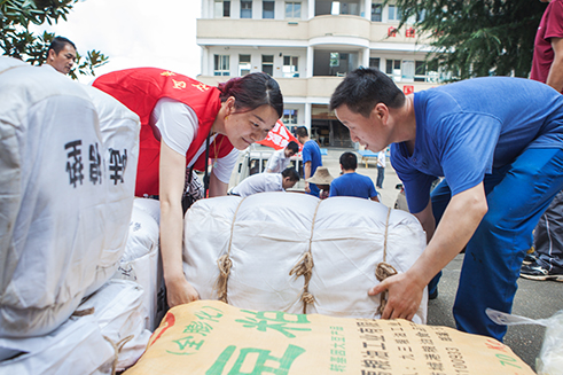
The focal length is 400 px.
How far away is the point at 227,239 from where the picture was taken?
4.95 feet

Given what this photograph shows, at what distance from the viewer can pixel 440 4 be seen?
544 centimetres

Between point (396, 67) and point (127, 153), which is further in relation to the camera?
point (396, 67)

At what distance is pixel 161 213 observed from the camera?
1.52m

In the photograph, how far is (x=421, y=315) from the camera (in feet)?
4.69

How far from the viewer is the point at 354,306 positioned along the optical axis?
1.41 m

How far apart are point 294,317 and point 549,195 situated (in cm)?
108

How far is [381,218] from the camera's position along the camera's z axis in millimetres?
1484

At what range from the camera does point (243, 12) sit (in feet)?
64.5

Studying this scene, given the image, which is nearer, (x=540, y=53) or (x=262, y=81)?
(x=262, y=81)

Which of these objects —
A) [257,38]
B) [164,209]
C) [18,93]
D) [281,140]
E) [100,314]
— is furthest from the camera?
[257,38]

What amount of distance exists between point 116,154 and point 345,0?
69.6 feet

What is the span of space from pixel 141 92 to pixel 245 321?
3.59ft

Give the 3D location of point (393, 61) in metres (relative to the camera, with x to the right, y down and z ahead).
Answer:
(5.62, -6.31, 19.74)

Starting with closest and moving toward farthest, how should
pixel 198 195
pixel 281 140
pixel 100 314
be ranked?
pixel 100 314, pixel 198 195, pixel 281 140

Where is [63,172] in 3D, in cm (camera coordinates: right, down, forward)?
(-45, -3, 83)

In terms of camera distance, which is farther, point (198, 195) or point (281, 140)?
point (281, 140)

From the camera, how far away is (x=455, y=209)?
4.19 ft

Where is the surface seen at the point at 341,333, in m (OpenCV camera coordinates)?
(0.18, 0.43, 1.18)

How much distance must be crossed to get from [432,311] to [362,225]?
0.96 metres

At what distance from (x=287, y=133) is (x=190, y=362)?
679cm

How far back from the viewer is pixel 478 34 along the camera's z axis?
453cm

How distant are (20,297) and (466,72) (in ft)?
19.2
